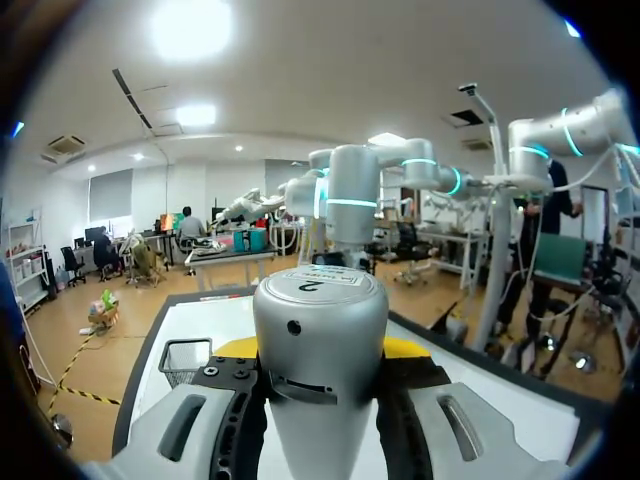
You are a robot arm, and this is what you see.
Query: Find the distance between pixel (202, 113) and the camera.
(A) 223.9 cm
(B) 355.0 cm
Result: (A)
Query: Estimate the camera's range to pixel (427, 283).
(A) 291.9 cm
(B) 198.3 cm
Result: (A)
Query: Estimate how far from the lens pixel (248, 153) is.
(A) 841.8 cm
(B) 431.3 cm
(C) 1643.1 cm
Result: (B)
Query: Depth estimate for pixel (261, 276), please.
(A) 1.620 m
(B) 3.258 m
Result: (A)
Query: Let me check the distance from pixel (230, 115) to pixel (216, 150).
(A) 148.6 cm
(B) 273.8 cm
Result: (A)
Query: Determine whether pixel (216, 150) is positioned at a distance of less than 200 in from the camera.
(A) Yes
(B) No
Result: (A)
